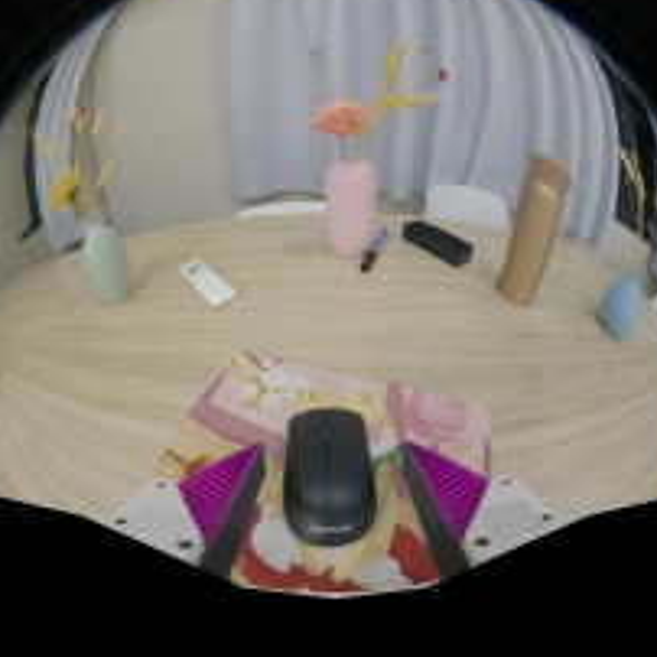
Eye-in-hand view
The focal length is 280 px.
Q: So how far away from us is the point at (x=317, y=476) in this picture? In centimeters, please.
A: The depth is 15.2 cm.
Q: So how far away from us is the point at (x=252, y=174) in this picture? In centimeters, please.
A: The depth is 83.8 cm.
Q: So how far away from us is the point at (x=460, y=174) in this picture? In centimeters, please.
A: The depth is 84.1 cm.
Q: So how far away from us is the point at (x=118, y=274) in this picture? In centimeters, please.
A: The depth is 33.2 cm.
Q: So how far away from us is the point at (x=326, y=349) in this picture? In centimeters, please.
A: The depth is 28.5 cm.
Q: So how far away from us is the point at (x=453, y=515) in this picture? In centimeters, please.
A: The depth is 7.9 cm.
